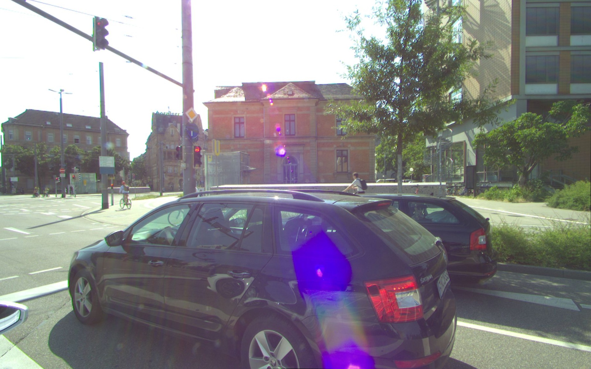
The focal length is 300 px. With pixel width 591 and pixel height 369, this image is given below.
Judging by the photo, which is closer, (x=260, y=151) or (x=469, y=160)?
(x=469, y=160)

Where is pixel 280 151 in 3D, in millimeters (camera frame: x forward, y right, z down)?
(35405, -1762, -4348)

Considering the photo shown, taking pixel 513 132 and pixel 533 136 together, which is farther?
pixel 513 132

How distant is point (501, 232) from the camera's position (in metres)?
6.22

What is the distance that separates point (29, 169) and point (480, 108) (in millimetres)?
86009

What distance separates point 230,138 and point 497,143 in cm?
2701

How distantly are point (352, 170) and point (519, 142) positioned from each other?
673 inches

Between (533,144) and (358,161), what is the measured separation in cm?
1799

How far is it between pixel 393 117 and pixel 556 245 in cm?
413

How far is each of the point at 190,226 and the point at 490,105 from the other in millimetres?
6547

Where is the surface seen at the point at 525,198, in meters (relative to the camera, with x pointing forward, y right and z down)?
(20.00, 15.18, 0.54)

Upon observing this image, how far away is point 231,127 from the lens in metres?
36.5

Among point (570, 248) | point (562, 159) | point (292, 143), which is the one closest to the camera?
point (570, 248)

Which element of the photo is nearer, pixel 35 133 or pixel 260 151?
pixel 260 151

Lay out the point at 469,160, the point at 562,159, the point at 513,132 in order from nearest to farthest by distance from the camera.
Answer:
1. the point at 562,159
2. the point at 513,132
3. the point at 469,160

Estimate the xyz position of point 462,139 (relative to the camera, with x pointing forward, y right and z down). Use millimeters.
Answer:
(31587, 17436, -5091)

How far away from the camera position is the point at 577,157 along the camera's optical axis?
2236cm

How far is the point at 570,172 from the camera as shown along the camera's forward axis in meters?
22.8

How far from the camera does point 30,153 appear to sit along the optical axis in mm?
62749

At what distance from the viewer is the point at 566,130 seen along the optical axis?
18.8 metres

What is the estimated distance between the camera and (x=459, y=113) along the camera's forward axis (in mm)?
6585

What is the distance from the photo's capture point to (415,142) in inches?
307

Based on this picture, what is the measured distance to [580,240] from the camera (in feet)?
18.1
